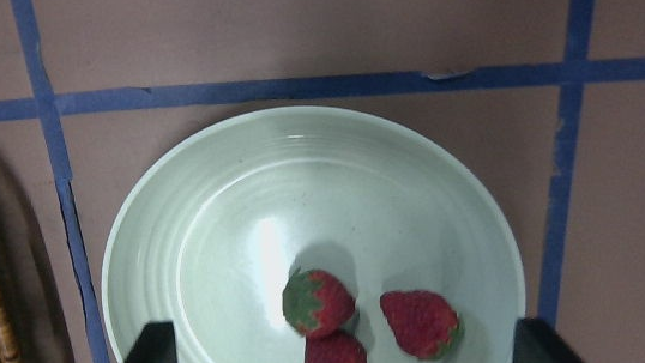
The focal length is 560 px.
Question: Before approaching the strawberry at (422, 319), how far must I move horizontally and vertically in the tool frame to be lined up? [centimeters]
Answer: 4.1 centimeters to the right, 3.4 centimeters down

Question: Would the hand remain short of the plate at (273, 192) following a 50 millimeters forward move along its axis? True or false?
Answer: true

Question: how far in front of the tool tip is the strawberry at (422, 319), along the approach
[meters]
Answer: about 0.092 meters

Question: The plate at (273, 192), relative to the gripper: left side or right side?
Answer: left

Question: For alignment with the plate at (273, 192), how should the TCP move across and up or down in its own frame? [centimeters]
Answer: 2.7 centimeters to the left, 2.2 centimeters up

